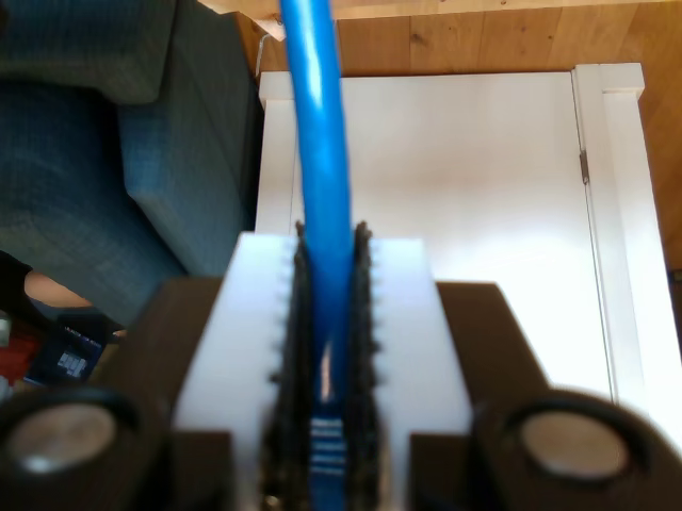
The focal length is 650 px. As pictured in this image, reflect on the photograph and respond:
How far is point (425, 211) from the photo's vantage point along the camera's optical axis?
6.215ft

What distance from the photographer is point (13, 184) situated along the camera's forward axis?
37.35 inches

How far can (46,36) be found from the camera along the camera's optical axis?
1.020 m

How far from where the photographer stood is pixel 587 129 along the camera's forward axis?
1.928 metres

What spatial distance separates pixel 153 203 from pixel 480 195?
1059mm

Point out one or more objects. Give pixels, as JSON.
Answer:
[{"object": "cable", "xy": [321, 139]}]

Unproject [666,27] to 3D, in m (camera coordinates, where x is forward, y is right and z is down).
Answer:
(1.794, 0.873, -0.622)

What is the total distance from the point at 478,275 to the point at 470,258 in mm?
54

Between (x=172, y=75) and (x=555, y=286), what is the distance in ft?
3.795

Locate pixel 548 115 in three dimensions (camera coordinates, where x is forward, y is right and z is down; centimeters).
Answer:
(196.5, 60.0, -41.5)

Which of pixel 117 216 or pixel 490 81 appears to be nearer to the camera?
pixel 117 216

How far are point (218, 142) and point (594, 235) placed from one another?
105.9cm

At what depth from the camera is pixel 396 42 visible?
1.942 metres

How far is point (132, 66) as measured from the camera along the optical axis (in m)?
1.038

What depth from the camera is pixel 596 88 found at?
196.6cm

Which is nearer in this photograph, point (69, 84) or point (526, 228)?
point (69, 84)

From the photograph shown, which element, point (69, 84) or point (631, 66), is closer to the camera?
point (69, 84)

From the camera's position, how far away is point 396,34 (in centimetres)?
191.4
